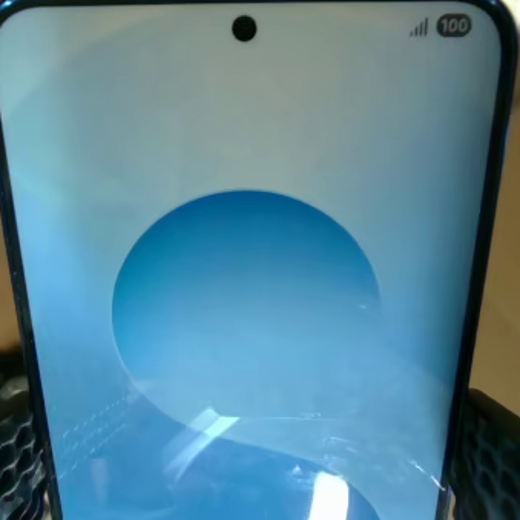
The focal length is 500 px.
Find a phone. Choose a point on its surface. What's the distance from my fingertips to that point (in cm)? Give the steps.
Where the fingertips would meet: at (233, 420), depth: about 9.5 cm
Phone: at (246, 134), depth: about 7.5 cm
Forward = object depth - fingertip depth = 7.5 - 9.5 = -2.0 cm
Right of the fingertips: about 0.2 cm
Down from the fingertips: about -5.0 cm
Total distance = sqrt(forward^2 + right^2 + down^2) = sqrt((-2.0)^2 + 0.2^2 + (-5.0)^2) = 5.4 cm
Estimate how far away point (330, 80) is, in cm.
7.2
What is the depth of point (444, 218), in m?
0.079
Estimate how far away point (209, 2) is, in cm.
7.0
